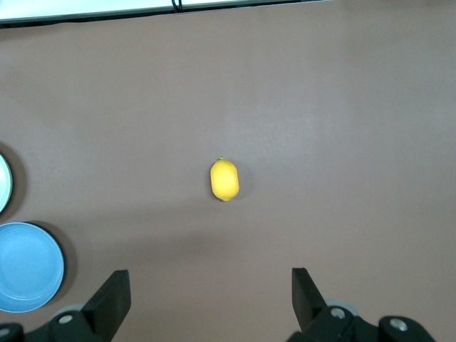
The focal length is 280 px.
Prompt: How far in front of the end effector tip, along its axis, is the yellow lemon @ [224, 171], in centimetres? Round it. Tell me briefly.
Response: Along the tool axis, the yellow lemon @ [224, 171] sits beyond the tool tip by 41 cm.

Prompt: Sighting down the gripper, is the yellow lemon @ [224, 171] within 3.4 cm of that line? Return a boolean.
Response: True

